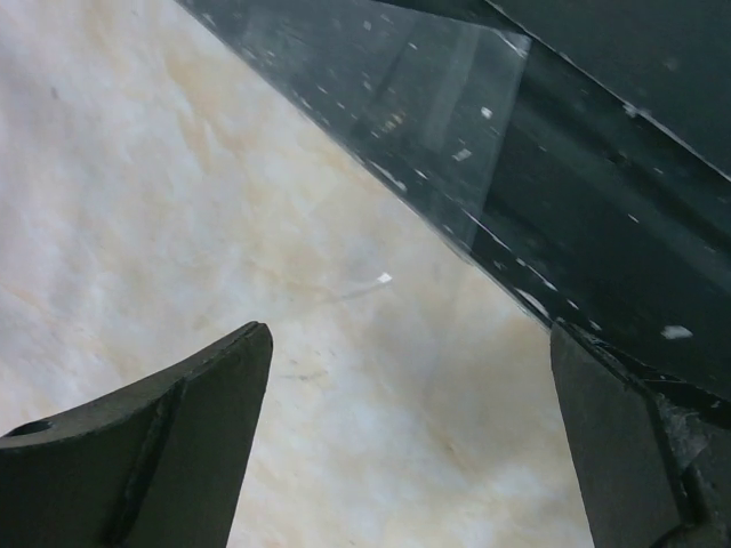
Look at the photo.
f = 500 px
Please tell me the depth of the point at <487, 333> as seen from the camera. Give it in centimetres. Digits only. 16.1
Compute the norm of the vector from the point at <320, 168> to the point at <330, 206>. Give it in centimetres. Digits only. 1.4
Which has the lower depth value, the point at <320, 168> or the point at <214, 417>? point at <214, 417>
does the camera sit more than 9.4 centimeters from the point at <330, 206> yep
Which sits closer to the camera, the point at <575, 364> or the point at <551, 364>, in this frame? point at <575, 364>
Along the viewing direction, how far away is the point at <476, 297> (centimetres)? Digits only. 15.9
Measure how far the point at <476, 297> and the point at <551, 364> are from each other. Give it in centimetres. Digits only. 3.1
